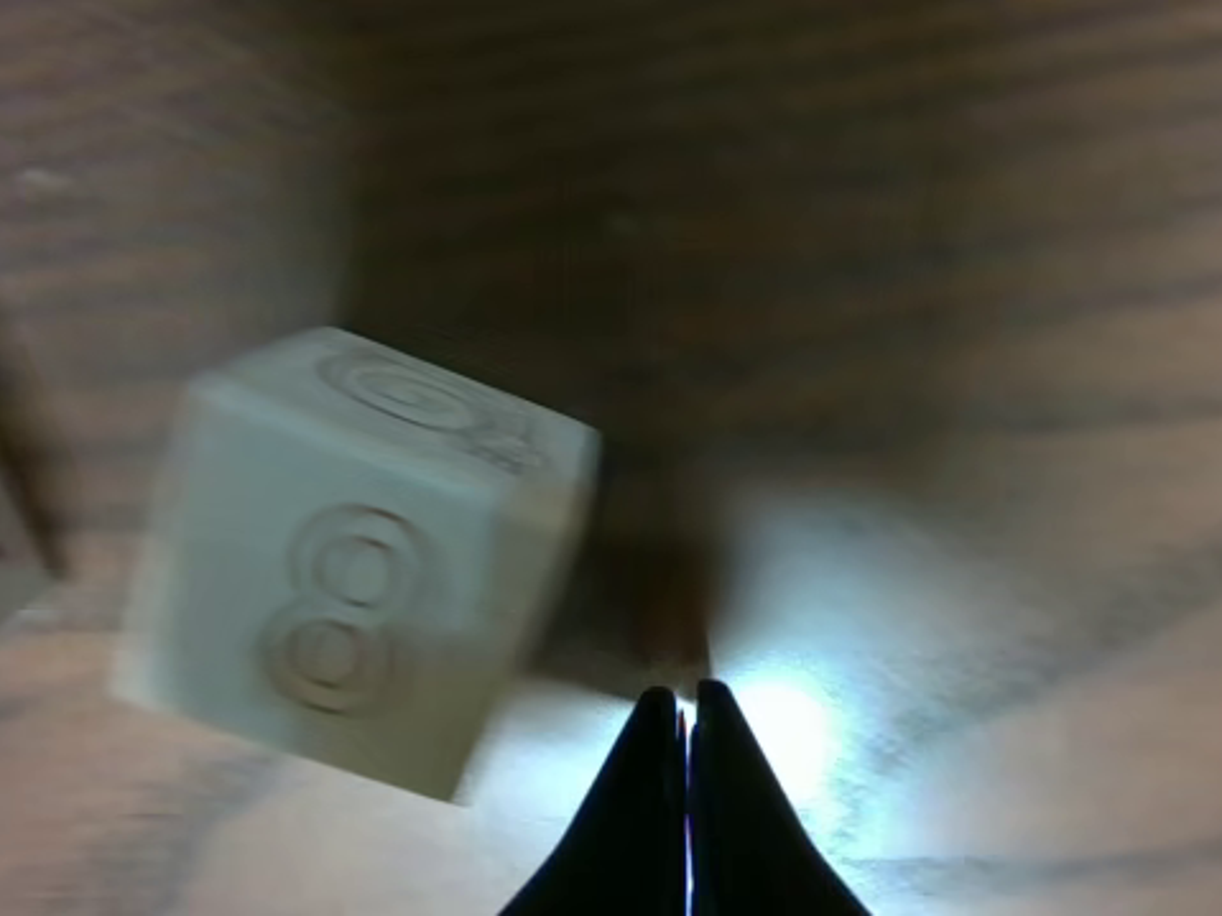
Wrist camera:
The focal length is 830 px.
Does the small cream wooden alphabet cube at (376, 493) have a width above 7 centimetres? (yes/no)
No.
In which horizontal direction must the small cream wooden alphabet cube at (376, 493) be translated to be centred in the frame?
right
